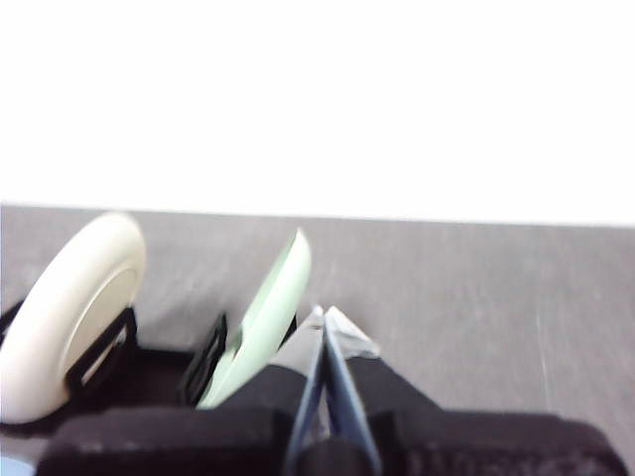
camera range to the point at (100, 392) - 440 mm
the point at (95, 227) camera distance - 372 mm
the point at (511, 363) camera depth - 484 mm
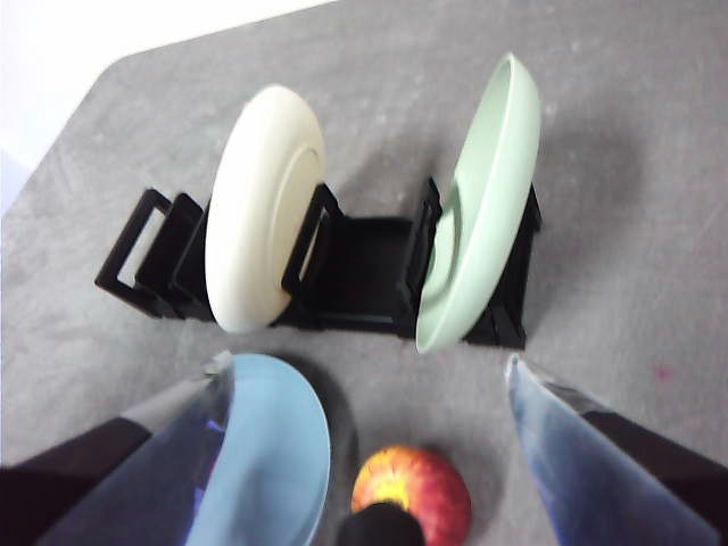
camera range to the point at (546, 289) - 395 mm
the point at (16, 109) camera distance - 1130 mm
the point at (266, 470) camera depth - 411 mm
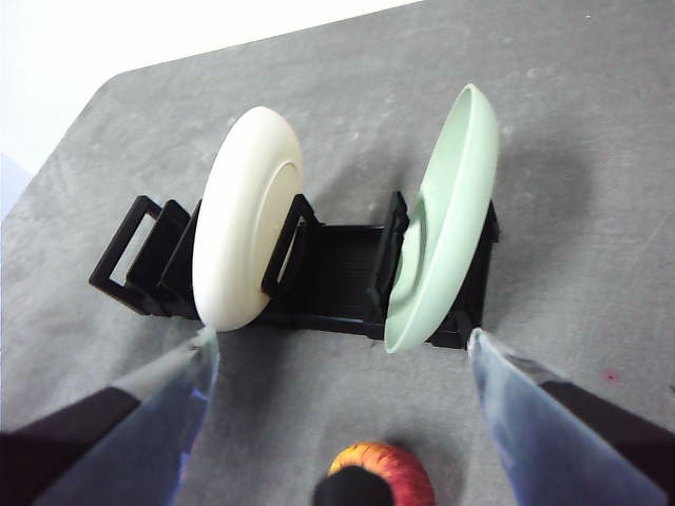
camera range to the point at (208, 153) - 689 mm
the point at (166, 382) camera distance - 98 mm
the point at (194, 130) camera depth - 739 mm
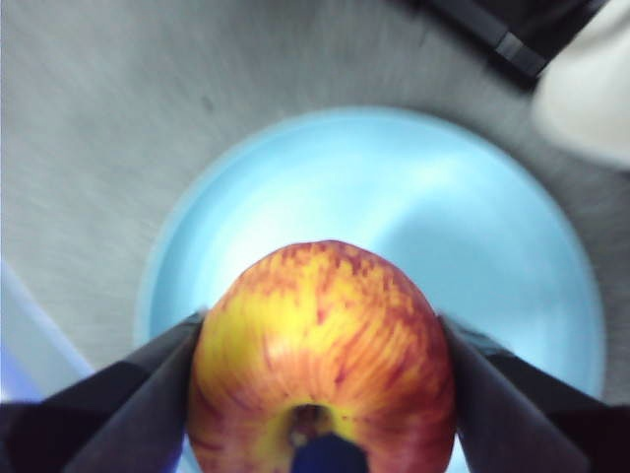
camera range to the point at (116, 233) - 250 mm
the point at (601, 309) camera distance - 205 mm
the point at (442, 439) camera depth - 95 mm
